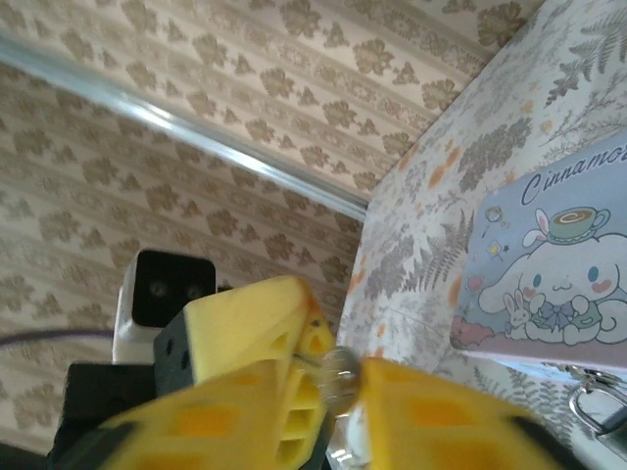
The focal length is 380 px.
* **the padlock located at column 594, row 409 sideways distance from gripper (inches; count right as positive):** 6.8
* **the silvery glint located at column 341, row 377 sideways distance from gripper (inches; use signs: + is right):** 0.2
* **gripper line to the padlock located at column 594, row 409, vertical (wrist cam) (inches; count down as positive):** 5.0
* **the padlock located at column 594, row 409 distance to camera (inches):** 9.3
